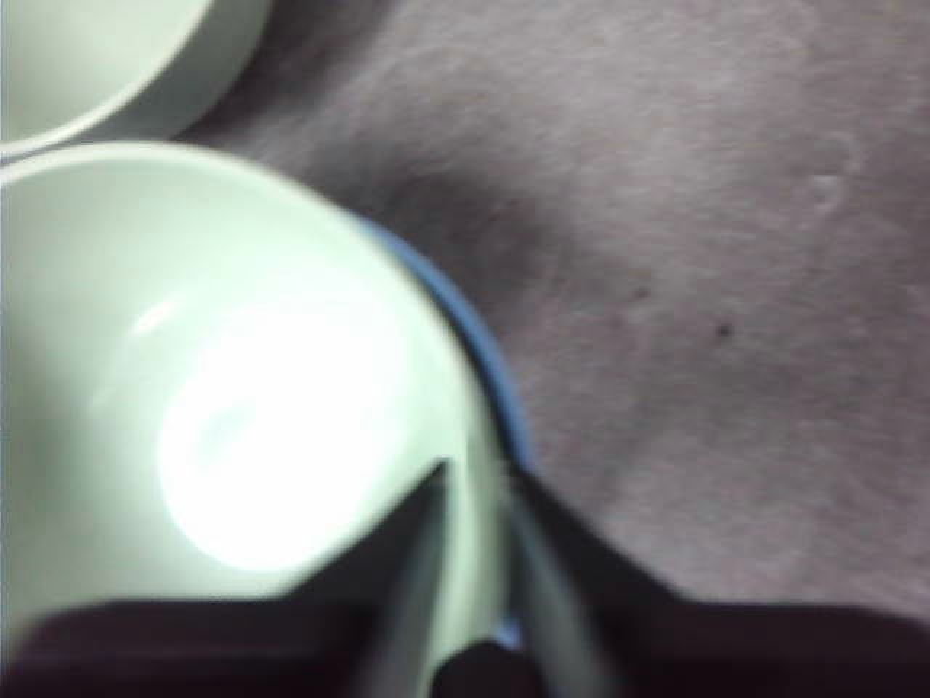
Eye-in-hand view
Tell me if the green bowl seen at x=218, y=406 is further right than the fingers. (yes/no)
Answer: No.
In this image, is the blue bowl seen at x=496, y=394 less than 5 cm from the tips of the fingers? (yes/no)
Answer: Yes.
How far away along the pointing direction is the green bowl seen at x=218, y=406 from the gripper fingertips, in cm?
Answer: 4.2 cm.
